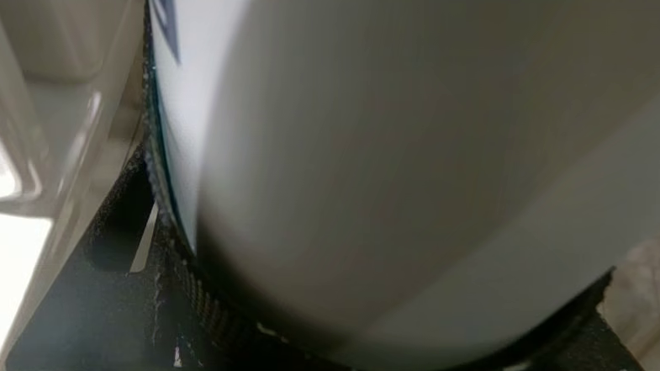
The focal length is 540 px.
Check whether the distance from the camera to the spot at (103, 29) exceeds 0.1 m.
Yes

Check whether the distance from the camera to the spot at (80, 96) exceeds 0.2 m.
Yes

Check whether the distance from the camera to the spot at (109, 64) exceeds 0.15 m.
Yes

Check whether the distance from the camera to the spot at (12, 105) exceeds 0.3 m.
No

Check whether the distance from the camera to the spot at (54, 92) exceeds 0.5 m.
No

